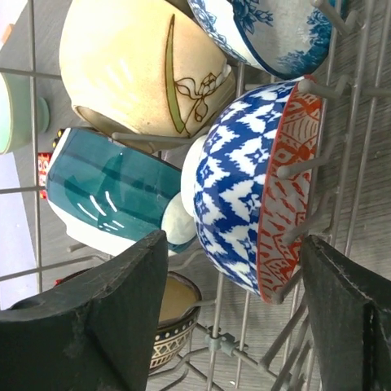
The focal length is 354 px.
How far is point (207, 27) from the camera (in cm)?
15.6
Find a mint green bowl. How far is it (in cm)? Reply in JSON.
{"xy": [9, 110], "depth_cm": 46.1}
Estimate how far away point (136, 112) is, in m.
0.201
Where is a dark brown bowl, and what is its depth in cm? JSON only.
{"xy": [173, 322], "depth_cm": 24.0}
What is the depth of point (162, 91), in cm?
19.6
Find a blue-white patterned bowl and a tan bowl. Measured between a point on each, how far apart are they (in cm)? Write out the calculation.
Blue-white patterned bowl: at (241, 204), depth ≈ 13.6 cm
Tan bowl: at (136, 65), depth ≈ 19.0 cm
Gap across the image ≈ 9.4 cm
Depth gap = 19.0 − 13.6 = 5.4 cm
Total distance = √(gap across the image² + depth gap²) = √(9.4² + 5.4²) = 10.8 cm
